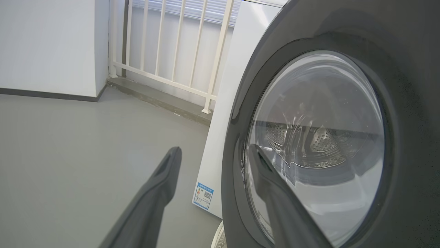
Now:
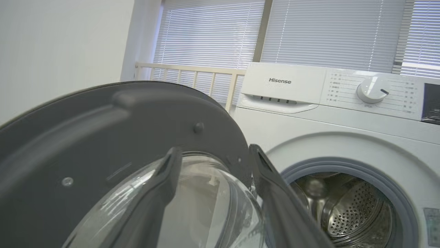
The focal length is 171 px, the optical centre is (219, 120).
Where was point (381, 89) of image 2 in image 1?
out of view
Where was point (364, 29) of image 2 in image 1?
out of view
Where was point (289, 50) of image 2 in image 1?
out of view
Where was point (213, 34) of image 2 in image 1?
out of view
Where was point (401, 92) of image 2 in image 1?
out of view
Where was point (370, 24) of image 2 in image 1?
out of view
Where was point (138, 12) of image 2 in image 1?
out of view
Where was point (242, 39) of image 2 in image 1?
out of view
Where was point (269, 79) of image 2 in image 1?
out of view
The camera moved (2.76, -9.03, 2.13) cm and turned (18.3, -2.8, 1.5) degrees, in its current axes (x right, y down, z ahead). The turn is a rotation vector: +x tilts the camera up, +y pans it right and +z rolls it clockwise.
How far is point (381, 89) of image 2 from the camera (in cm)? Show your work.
In image 1: out of view, so can't triangulate
Estimated depth ≈ 31.8 cm
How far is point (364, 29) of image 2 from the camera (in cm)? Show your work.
In image 1: out of view, so can't triangulate
Estimated depth ≈ 86.7 cm
